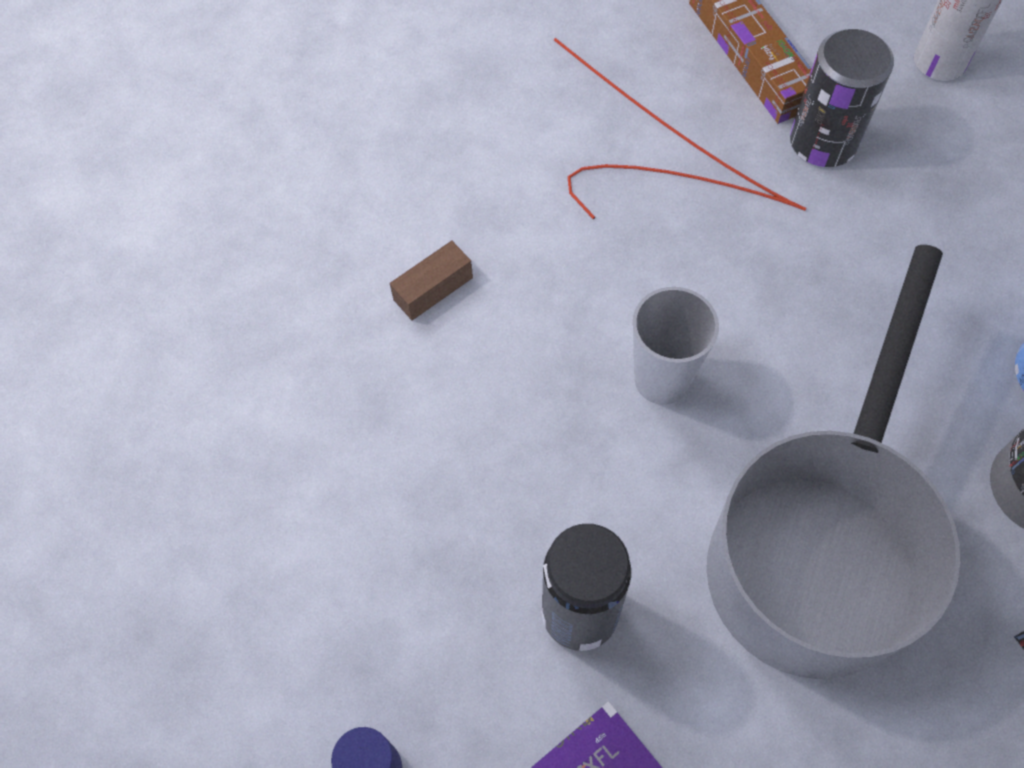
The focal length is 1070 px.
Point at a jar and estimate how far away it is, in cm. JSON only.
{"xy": [584, 586], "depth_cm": 71.4}
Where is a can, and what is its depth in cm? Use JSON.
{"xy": [840, 97], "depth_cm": 94.2}
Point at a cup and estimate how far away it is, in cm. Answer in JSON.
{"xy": [673, 336], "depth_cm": 91.6}
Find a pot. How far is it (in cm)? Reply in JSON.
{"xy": [839, 532], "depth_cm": 87.3}
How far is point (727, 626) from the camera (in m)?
0.840
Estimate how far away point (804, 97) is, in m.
0.987
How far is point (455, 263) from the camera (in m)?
0.958
